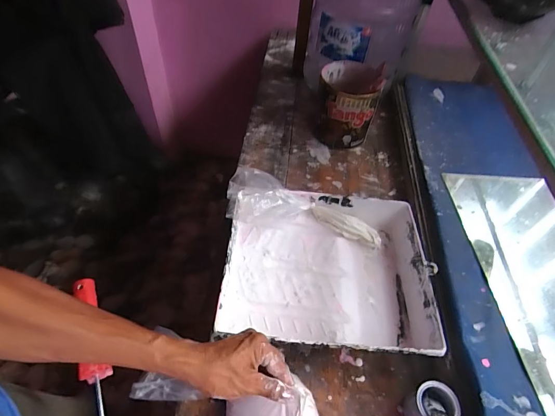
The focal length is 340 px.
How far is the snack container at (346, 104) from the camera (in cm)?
86.2
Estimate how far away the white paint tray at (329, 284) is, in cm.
60.8
